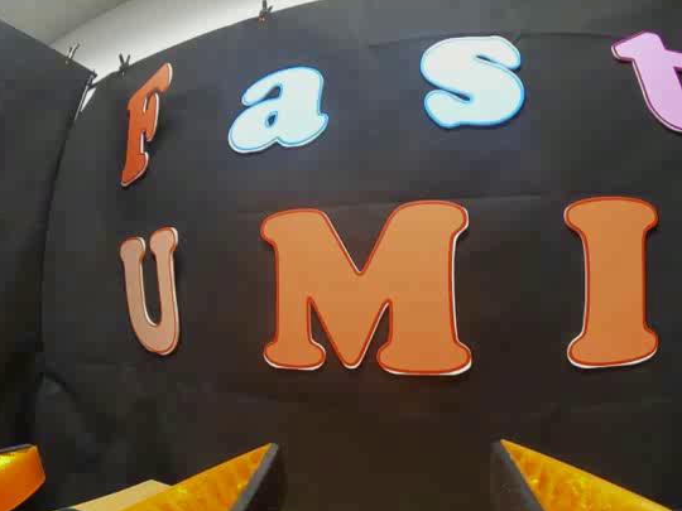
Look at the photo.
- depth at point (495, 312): 58.7 cm
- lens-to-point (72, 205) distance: 97.9 cm
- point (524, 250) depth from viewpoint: 58.9 cm
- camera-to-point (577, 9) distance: 63.0 cm
